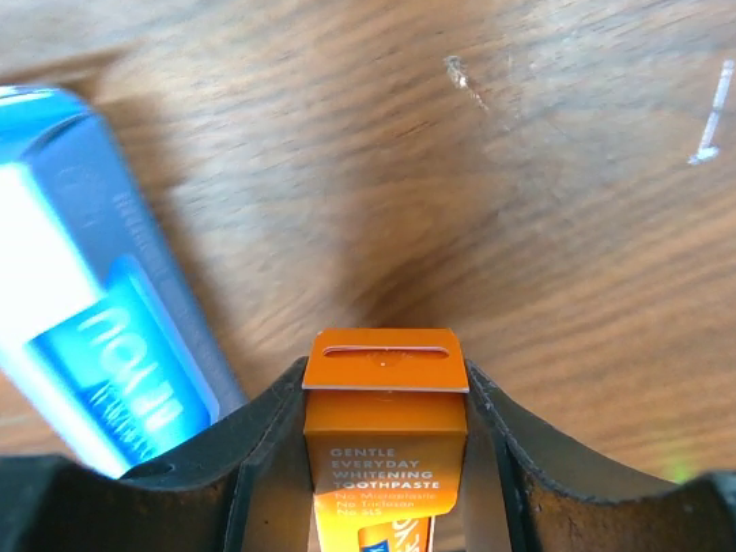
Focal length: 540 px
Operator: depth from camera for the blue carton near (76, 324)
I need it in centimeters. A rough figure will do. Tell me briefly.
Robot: The camera is 14 centimeters from the blue carton near (76, 324).
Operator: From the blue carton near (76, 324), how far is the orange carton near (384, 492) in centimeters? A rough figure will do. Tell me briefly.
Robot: The distance is about 9 centimeters.
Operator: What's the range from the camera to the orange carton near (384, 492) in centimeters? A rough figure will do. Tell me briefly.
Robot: Somewhere near 13 centimeters.
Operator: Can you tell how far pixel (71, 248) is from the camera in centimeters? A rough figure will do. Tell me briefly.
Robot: Estimated at 12 centimeters.
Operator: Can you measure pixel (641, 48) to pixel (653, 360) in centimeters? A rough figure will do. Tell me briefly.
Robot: roughly 10 centimeters
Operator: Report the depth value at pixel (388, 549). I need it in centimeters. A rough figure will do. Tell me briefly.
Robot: Its depth is about 15 centimeters.
